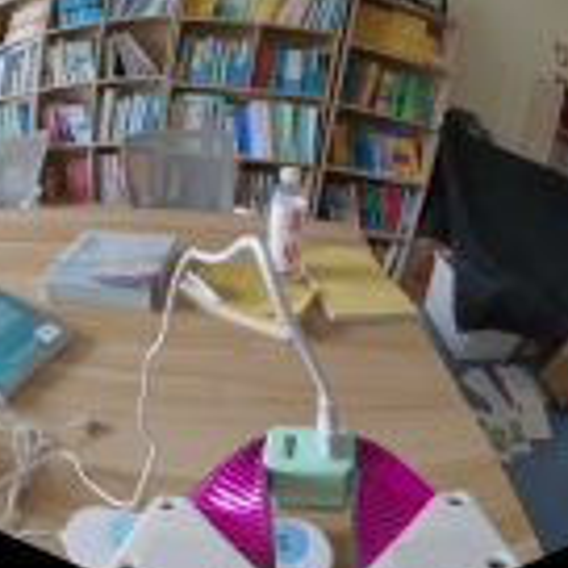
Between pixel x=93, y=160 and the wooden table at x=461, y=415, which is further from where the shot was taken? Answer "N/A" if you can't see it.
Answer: Pixel x=93, y=160
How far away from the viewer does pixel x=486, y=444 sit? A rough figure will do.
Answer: 39 cm
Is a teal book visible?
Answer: Yes
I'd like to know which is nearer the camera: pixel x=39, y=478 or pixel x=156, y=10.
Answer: Pixel x=39, y=478
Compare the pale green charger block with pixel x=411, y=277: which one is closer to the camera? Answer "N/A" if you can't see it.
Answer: The pale green charger block
